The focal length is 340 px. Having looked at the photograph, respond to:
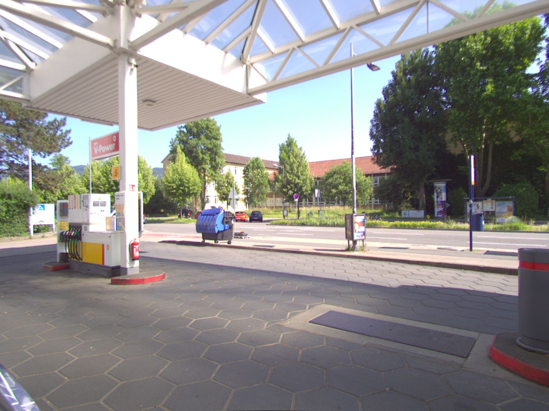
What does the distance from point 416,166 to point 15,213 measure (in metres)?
35.2

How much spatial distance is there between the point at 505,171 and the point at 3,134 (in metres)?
49.3

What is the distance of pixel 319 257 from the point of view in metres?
10.2

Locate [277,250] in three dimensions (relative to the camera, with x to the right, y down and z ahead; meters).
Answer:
(0.10, 1.50, 11.84)

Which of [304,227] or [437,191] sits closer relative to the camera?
[304,227]

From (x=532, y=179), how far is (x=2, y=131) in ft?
165

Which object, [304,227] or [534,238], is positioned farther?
[304,227]

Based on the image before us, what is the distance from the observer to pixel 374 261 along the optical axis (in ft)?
30.5

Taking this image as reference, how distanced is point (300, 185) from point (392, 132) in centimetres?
1178

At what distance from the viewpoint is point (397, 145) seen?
37.9 meters

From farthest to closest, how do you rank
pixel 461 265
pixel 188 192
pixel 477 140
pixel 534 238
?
pixel 188 192, pixel 477 140, pixel 534 238, pixel 461 265

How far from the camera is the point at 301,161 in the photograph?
3943cm

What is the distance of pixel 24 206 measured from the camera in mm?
20191

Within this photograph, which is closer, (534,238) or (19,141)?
(534,238)

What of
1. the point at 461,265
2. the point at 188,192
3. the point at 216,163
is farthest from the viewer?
the point at 216,163

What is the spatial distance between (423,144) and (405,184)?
379 inches

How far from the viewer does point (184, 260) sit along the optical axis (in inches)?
407

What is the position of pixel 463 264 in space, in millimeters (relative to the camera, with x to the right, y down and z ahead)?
(4588, 1399, 8353)

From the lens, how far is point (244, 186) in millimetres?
72221

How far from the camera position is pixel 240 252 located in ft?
38.4

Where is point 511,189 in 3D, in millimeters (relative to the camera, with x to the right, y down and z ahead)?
(23579, -1570, 34326)

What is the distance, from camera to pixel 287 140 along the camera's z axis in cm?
6345

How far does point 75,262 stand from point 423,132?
35403mm
